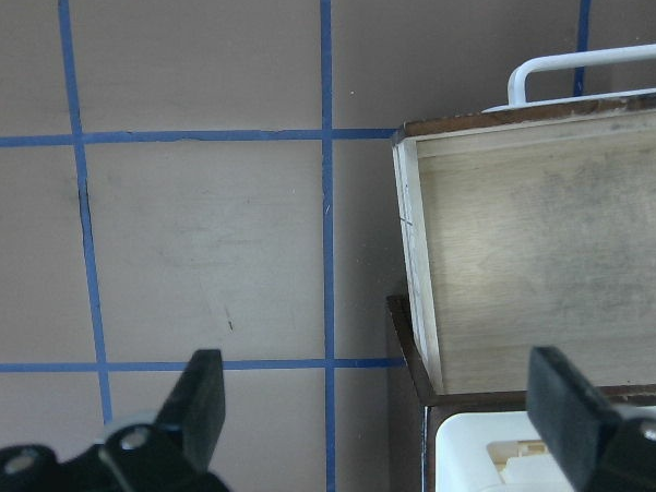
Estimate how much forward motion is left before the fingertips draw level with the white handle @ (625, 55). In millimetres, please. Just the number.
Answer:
217
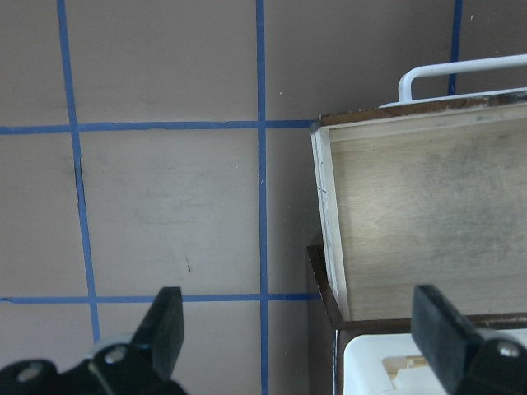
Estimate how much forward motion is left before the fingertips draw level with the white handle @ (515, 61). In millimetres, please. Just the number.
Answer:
217
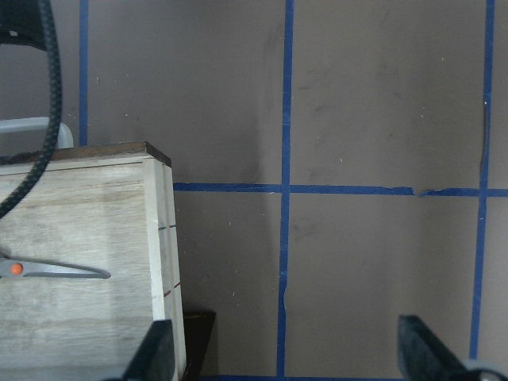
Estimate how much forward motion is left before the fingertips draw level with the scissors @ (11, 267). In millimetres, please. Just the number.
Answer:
166
